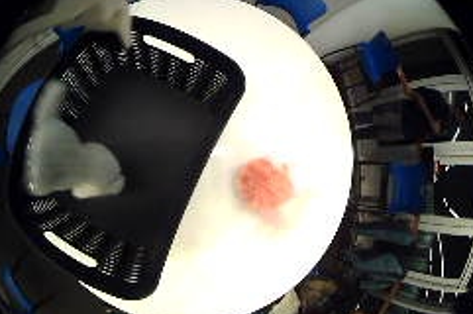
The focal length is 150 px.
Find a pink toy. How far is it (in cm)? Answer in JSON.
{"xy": [265, 185], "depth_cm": 25.5}
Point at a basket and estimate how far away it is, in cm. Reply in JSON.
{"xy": [218, 83], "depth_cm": 22.4}
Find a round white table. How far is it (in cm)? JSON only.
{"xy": [299, 85], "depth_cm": 39.7}
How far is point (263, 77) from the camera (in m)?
0.345
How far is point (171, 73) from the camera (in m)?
0.228
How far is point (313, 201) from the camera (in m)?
0.418
